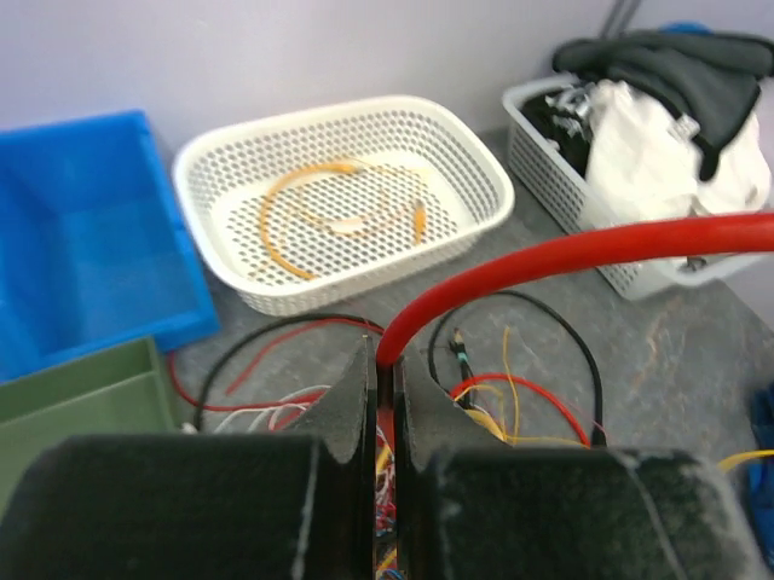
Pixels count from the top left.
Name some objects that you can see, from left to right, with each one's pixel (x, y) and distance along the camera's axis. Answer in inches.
blue plastic bin: [97, 253]; 20.4 in
green plastic bin: [123, 388]; 17.4 in
black cable: [208, 383]; 17.9 in
yellow cable: [269, 198]; 23.2 in
white plastic basket: [429, 187]; 25.6 in
white plastic basket: [558, 186]; 23.9 in
black cable: [598, 436]; 19.2 in
white cloth: [641, 167]; 21.7 in
blue object: [691, 27]; 22.9 in
dark gray cloth: [711, 80]; 21.5 in
yellow cable: [731, 462]; 19.6 in

